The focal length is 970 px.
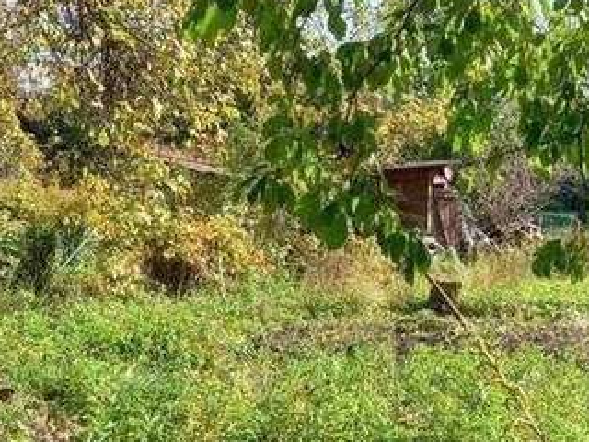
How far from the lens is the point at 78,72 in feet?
16.0

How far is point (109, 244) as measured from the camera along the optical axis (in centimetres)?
1139

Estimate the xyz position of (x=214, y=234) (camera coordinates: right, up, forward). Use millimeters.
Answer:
(-916, -160, 11469)

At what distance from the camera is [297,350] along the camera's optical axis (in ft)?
26.3

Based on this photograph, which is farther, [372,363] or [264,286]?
[264,286]

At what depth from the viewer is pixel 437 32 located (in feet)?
9.61

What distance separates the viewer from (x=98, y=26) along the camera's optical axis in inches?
185

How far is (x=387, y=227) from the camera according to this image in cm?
219

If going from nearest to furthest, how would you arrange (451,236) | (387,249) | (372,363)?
1. (387,249)
2. (372,363)
3. (451,236)

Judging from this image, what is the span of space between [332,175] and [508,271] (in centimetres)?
1124

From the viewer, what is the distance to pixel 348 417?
542 centimetres

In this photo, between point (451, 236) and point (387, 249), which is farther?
point (451, 236)

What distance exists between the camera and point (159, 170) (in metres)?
5.21

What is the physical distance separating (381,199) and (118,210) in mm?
3276

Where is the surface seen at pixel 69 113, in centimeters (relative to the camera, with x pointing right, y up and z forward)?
(-117, 57, 523)

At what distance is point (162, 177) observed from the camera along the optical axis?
5283 millimetres

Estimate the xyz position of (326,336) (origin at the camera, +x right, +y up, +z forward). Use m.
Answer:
(0.30, -1.05, 8.84)

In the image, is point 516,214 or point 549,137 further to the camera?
point 516,214

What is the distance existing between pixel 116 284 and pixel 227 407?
5263 millimetres

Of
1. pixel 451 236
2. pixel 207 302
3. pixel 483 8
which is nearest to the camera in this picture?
pixel 483 8

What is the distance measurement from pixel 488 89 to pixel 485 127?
0.44ft

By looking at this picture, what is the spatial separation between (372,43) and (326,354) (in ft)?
18.1

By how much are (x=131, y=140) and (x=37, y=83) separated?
5.85ft
